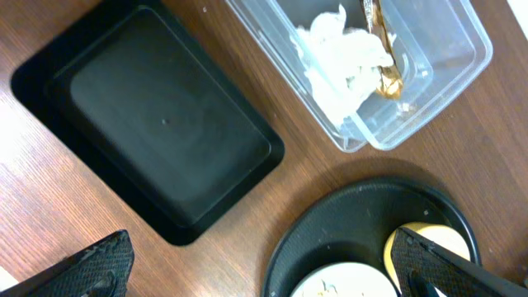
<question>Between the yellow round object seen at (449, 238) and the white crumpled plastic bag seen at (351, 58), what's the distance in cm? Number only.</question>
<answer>28.5</answer>
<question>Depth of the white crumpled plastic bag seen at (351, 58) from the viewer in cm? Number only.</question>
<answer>34.3</answer>
